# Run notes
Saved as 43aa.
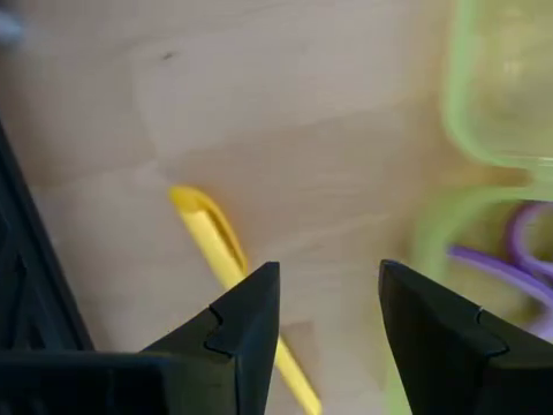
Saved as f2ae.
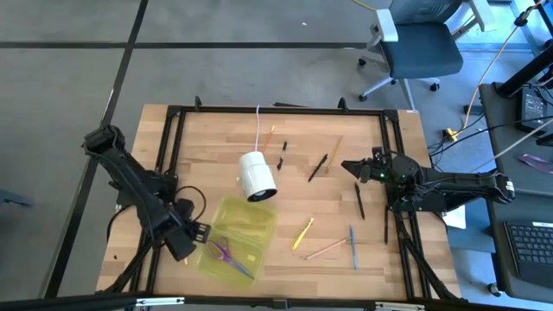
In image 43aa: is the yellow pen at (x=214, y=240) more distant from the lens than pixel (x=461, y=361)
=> Yes
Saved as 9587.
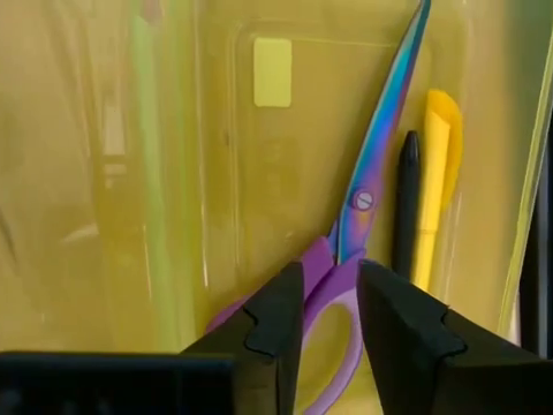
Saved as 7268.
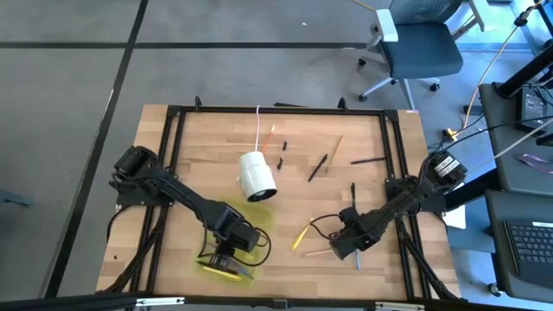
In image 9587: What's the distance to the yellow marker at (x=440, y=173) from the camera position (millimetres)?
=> Looks like 170 millimetres.
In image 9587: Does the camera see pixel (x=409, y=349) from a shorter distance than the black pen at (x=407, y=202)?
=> Yes
